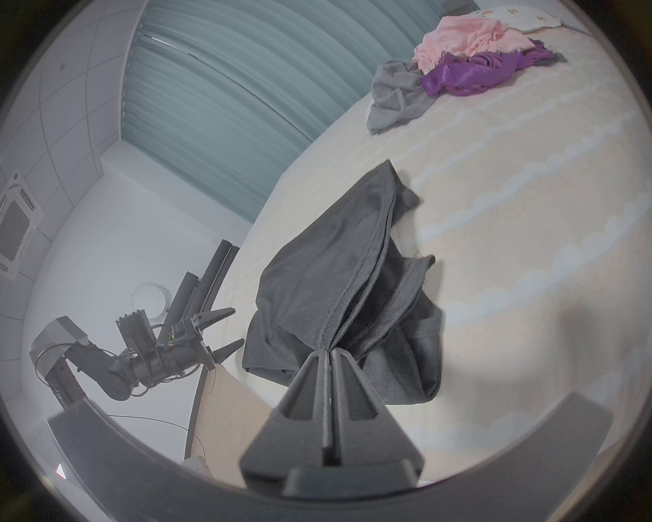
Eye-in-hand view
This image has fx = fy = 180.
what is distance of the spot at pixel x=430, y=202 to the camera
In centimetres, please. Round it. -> 15 centimetres.
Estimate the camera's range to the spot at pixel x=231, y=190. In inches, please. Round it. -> 83 inches.
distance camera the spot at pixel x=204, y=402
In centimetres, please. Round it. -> 164 centimetres.
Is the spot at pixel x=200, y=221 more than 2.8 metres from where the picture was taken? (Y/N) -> N.
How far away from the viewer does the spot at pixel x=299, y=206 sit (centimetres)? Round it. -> 48 centimetres.
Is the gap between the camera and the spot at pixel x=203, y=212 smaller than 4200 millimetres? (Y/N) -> Y.
